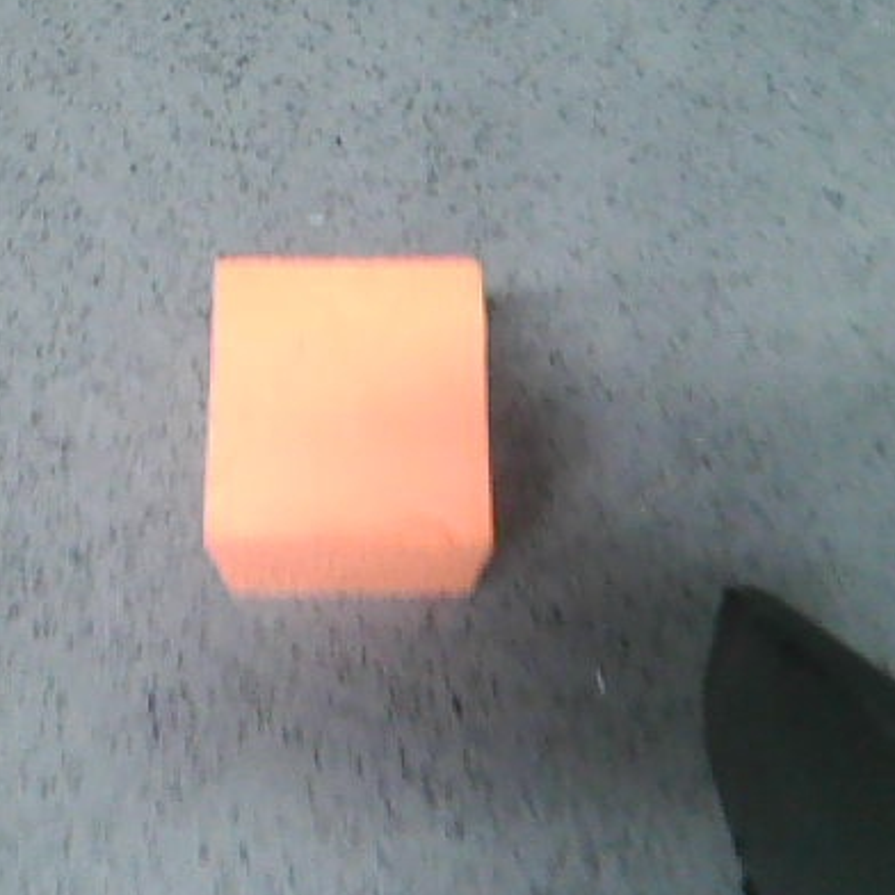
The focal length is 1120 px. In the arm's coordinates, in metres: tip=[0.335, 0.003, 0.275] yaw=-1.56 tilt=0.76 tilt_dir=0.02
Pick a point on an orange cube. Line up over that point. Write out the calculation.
Orange cube: pixel (350, 361)
Going straight down, the gripper lands at: (374, 779)
Gap right in the image: about -0.002 m
Gap up in the image: about 0.080 m
Image right, in the arm's axes = (cos(yaw), sin(yaw)) = (cos(-1.56), sin(-1.56)) = (0.011, -1.000)
Image up, in the arm's axes = (-sin(yaw), cos(yaw)) = (1.000, 0.011)
Move = gap right * image right + gap up * image up = -0.002 * (0.011, -1.000) + 0.080 * (1.000, 0.011) = (0.080, 0.003) m
Target = tip + move = (0.335, 0.003) + (0.080, 0.003) = (0.415, 0.006) m
Length of the move = sqrt(0.080^2 + 0.003^2) = 0.080 m
Already lined up (within 0.02 m)? 0.080 >= 0.02, so no
